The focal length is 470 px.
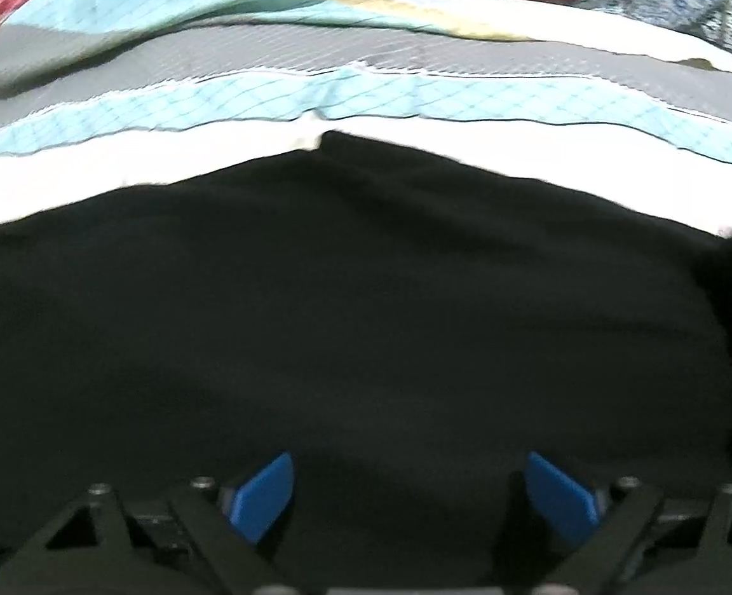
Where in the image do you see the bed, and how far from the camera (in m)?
[467,108], 0.331 m

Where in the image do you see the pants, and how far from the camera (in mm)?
[308, 316], 198 mm

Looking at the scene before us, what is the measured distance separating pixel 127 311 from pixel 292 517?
119 mm

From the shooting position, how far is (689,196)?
0.864 feet

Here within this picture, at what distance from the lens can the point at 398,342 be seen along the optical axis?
0.617 ft

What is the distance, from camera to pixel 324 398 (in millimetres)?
174

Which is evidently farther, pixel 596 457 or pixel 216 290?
pixel 216 290

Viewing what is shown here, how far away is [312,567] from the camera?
13.5 cm

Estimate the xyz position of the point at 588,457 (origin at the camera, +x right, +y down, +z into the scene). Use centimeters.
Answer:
(8.1, 5.8, 15.1)

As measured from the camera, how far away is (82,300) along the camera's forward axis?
7.87 inches

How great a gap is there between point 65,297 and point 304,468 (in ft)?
0.488

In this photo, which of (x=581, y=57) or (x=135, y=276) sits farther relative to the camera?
(x=581, y=57)

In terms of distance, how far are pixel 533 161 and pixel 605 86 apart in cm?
15.3

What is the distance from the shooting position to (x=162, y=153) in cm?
31.2

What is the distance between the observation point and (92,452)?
15.7 cm

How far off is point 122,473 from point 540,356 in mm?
172

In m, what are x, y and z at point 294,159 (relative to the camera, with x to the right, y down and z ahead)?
(-0.039, -0.074, 0.245)

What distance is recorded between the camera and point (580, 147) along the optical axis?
11.56 inches

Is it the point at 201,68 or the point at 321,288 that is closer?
the point at 321,288
